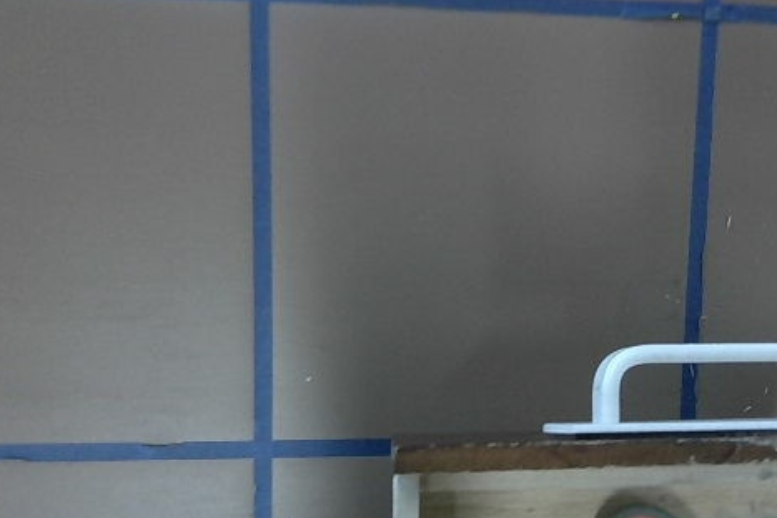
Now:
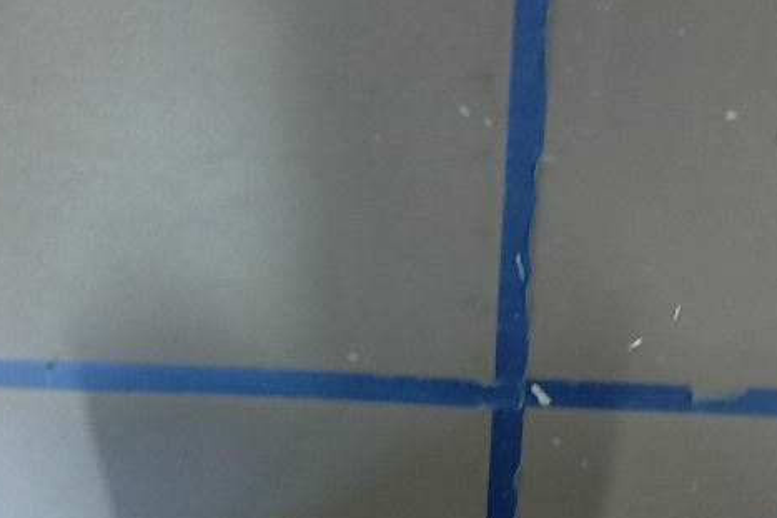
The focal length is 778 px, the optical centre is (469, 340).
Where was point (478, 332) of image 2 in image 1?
[670, 407]
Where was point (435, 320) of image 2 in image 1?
[649, 402]
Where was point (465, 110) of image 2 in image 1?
[665, 298]
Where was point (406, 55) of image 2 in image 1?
[639, 274]
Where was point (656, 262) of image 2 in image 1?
[753, 366]
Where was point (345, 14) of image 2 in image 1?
[613, 258]
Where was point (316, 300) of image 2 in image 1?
[591, 394]
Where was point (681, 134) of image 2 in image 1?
[759, 305]
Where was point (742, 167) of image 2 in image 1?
out of view
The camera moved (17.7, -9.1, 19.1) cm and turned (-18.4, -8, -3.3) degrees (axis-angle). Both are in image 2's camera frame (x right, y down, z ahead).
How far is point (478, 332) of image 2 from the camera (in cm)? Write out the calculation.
Match in image 1: (670, 407)
Lens distortion: small
Corrected for the turn = (670, 407) rotated by (18.4, 8, 3.3) degrees = (801, 166)
Disparity in x = 801 − 478 = 323 px
Pixels from centre = 801 − 469 = 332 px
Depth = (focal length × move right − pixels from centre × move ahead) ÷ disparity = (778 × 17.7 − 332 × 19.1) ÷ 323 = (13770.6 − 6341.2) ÷ 323 = 7429.4 ÷ 323 = 23.0 cm
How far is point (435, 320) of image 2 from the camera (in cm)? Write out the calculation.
Match in image 1: (649, 402)
Lens distortion: small
Corrected for the turn = (649, 402) rotated by (18.4, 8, 3.3) degrees = (778, 160)
Disparity in x = 778 − 435 = 343 px
Pixels from centre = 778 − 469 = 309 px
Depth = (focal length × move right − pixels from centre × move ahead) ÷ disparity = (778 × 17.7 − 309 × 19.1) ÷ 343 = (13770.6 − 5901.9) ÷ 343 = 7868.7 ÷ 343 = 22.9 cm
